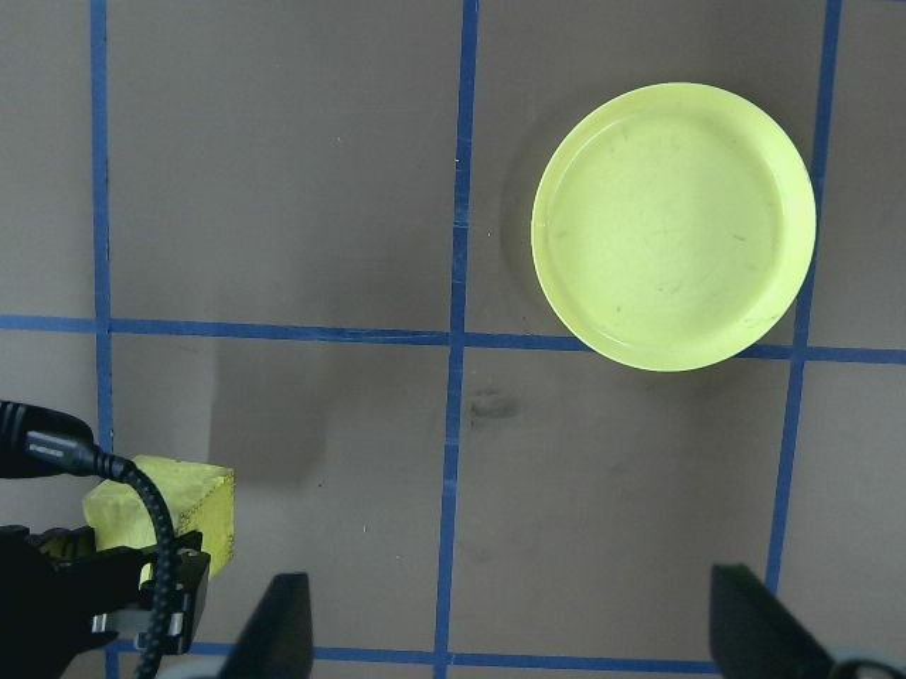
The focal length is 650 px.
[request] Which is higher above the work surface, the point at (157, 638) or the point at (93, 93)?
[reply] the point at (157, 638)
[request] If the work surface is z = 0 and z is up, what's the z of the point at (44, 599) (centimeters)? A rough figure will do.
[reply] 20 cm
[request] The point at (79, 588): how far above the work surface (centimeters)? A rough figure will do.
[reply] 18 cm
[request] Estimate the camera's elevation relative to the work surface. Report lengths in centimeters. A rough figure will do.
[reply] 45 cm
